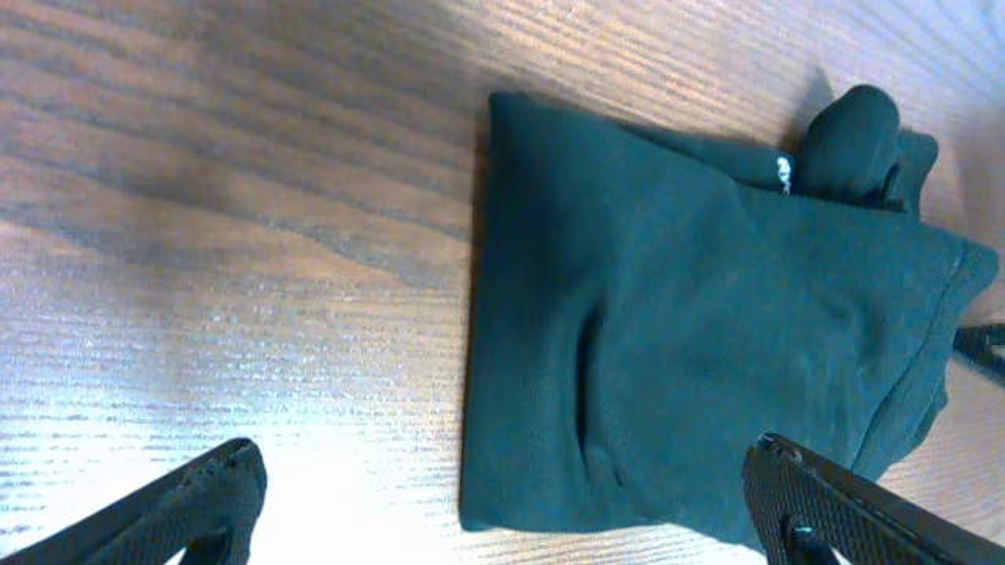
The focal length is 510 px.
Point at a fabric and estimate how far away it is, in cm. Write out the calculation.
Pixel: (713, 311)
Opposite edges: (718, 537), (742, 145)
Apparent size = sqrt((742 - 718)^2 + (537 - 145)^2) = 393 px
Actual size: about 18.6 cm
Distance = focal length * actual size / apparent size = 510 * 18.6 / 393 = 24.1 cm
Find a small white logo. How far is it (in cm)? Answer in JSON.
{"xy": [782, 162], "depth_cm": 26.0}
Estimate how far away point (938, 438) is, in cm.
37.7
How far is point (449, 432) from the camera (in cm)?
19.6
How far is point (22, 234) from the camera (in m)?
0.14
